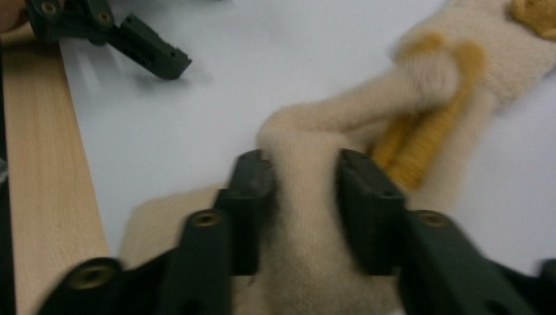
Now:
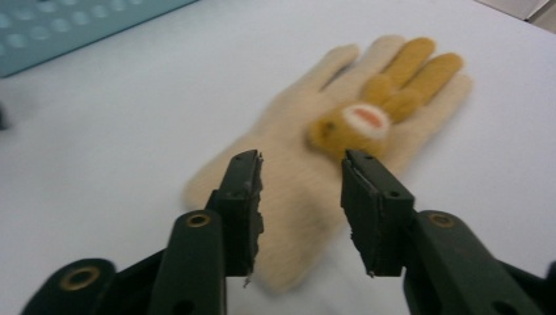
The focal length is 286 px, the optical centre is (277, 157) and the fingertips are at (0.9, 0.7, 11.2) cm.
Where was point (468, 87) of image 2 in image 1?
out of view
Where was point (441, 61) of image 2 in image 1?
out of view
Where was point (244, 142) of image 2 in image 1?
[439, 16]
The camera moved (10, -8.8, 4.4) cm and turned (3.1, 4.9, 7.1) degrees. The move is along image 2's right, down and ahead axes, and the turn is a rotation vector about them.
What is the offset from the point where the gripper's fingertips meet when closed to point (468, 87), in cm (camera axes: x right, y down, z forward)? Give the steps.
Match in image 1: out of view, so can't triangulate
Estimated depth ≈ 18.5 cm
Right of the camera ≈ 12.5 cm
Down from the camera ≈ -4.6 cm
Offset = (right, down, depth) - fingertips = (12.5, -4.6, 18.5) - (0.9, 0.7, 11.2) = (11.6, -5.3, 7.3) cm
Is that point where the fingertips would close? no
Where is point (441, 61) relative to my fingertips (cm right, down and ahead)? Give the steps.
Match in image 1: out of view, so can't triangulate
Estimated depth ≈ 19.4 cm
Right of the camera = (x - centre x) · depth / focal length = (441 - 277) · 19.4 / 286 = 11.1 cm
Down from the camera = (y - centre y) · depth / focal length = (61 - 157) · 19.4 / 286 = -6.5 cm
Offset = (right, down, depth) - fingertips = (11.1, -6.5, 19.4) - (0.9, 0.7, 11.2) = (10.2, -7.2, 8.2) cm
Is that point where the fingertips would close? no
